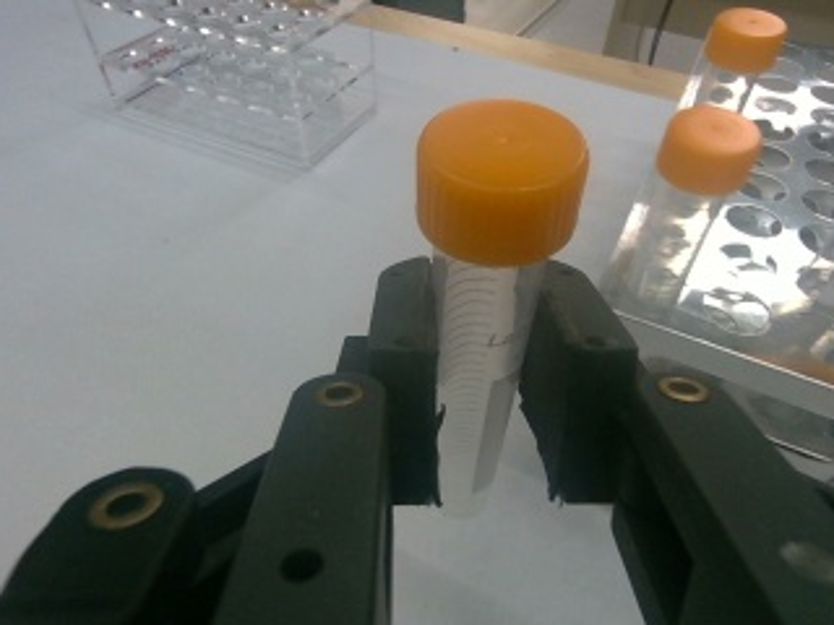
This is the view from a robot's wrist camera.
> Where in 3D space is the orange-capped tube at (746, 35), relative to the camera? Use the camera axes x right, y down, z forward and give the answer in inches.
(3.6, -3.2, 6.5)
